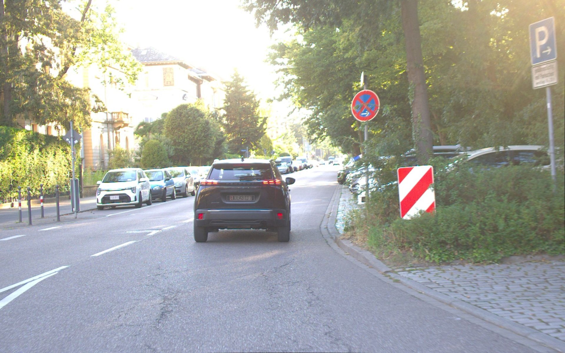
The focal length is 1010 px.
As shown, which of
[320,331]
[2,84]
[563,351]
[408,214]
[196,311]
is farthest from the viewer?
[2,84]

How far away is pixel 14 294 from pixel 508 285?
5801 mm

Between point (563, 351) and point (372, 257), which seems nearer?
point (563, 351)

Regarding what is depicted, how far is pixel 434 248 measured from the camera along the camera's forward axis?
46.2 ft

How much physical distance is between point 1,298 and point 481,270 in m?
6.33

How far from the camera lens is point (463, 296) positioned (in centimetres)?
1132

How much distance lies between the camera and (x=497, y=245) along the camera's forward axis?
1370 cm

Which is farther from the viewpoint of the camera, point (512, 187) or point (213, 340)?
point (512, 187)

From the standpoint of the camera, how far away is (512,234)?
1374 centimetres

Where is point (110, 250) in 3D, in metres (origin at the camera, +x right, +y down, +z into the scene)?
(-2.98, 1.34, 17.63)

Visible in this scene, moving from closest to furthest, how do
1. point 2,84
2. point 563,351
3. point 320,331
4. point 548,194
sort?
1. point 563,351
2. point 320,331
3. point 548,194
4. point 2,84

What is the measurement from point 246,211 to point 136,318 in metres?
7.72

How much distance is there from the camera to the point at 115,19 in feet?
170

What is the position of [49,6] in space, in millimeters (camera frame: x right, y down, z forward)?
(-10286, -7378, 44913)

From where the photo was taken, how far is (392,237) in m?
15.5

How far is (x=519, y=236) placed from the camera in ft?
44.9

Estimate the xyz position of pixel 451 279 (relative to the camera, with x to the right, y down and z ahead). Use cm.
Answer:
(217, 135, 1281)

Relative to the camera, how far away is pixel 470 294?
11.5 meters

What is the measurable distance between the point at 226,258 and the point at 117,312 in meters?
5.77

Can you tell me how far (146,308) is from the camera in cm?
1054

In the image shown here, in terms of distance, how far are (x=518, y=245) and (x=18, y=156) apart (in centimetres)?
3058

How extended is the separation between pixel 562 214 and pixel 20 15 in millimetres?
35597

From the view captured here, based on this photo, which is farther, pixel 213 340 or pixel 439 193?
pixel 439 193
